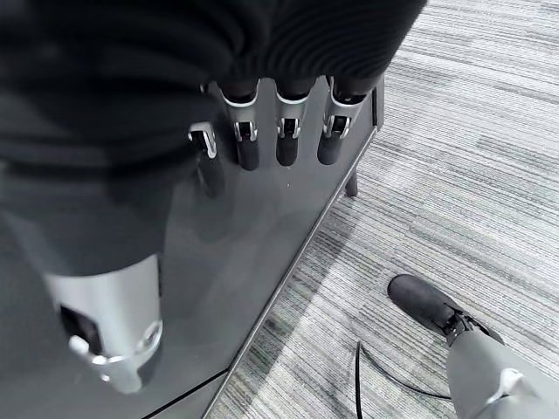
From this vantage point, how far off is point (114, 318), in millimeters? 84 millimeters
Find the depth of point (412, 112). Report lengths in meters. 0.629 meters
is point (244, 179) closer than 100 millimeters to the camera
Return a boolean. false
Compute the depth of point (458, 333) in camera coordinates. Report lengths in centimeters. 45.2 centimeters
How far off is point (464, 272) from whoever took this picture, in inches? 20.2 inches
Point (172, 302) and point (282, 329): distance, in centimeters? 45.6 centimeters
